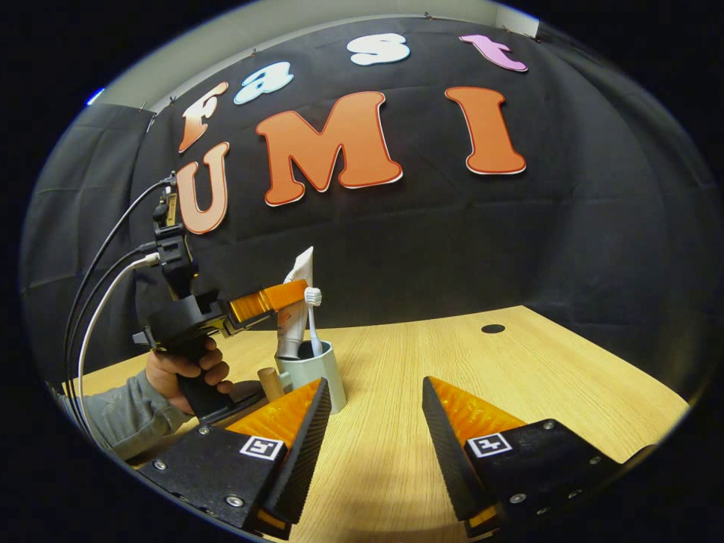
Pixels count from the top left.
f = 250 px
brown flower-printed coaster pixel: No brown flower-printed coaster in this image
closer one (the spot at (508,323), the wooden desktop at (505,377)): The wooden desktop at (505,377)
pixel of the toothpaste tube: (291,331)
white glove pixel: Can't see any white glove
